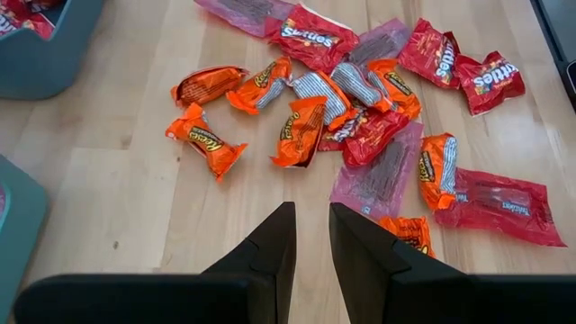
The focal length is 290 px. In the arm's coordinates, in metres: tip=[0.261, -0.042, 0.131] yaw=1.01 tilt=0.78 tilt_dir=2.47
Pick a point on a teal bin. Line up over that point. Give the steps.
Teal bin: at (40, 62)
Spot straight below the gripper: (285, 259)
Error right in the picture ≈ -0.205 m
Error up in the picture ≈ 0.145 m
Picture right, in the arm's axes = (cos(yaw), sin(yaw)) = (cos(1.01), sin(1.01)) = (0.532, 0.847)
Picture up, in the arm's axes = (-sin(yaw), cos(yaw)) = (-0.847, 0.532)
Move = error right × picture right + error up × picture up = -0.205 × (0.532, 0.847) + 0.145 × (-0.847, 0.532) = (-0.232, -0.096) m
New position = tip + move = (0.261, -0.042) + (-0.232, -0.096) = (0.029, -0.138) m
Distance to move = √((-0.232)² + (-0.096)²) = 0.251 m
Lined up already (within 0.02 m)? 0.251 ≥ 0.02, so no
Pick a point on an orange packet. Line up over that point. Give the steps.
Orange packet: at (189, 130)
Spot straight below the gripper: (285, 259)
Error right in the picture ≈ -0.085 m
Error up in the picture ≈ 0.102 m
Picture right, in the arm's axes = (cos(yaw), sin(yaw)) = (cos(1.01), sin(1.01)) = (0.532, 0.847)
Picture up, in the arm's axes = (-sin(yaw), cos(yaw)) = (-0.847, 0.532)
Move = error right × picture right + error up × picture up = -0.085 × (0.532, 0.847) + 0.102 × (-0.847, 0.532) = (-0.132, -0.018) m
New position = tip + move = (0.261, -0.042) + (-0.132, -0.018) = (0.129, -0.060) m
Distance to move = √((-0.132)² + (-0.018)²) = 0.133 m
Lined up already (within 0.02 m)? 0.133 ≥ 0.02, so no
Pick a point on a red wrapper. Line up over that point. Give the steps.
Red wrapper: at (490, 77)
Spot straight below the gripper: (285, 259)
Error right in the picture ≈ 0.216 m
Error up in the picture ≈ 0.183 m
Picture right, in the arm's axes = (cos(yaw), sin(yaw)) = (cos(1.01), sin(1.01)) = (0.532, 0.847)
Picture up, in the arm's axes = (-sin(yaw), cos(yaw)) = (-0.847, 0.532)
Move = error right × picture right + error up × picture up = 0.216 × (0.532, 0.847) + 0.183 × (-0.847, 0.532) = (-0.040, 0.280) m
New position = tip + move = (0.261, -0.042) + (-0.040, 0.280) = (0.221, 0.238) m
Distance to move = √((-0.040)² + 0.280²) = 0.283 m
Lined up already (within 0.02 m)? 0.283 ≥ 0.02, so no
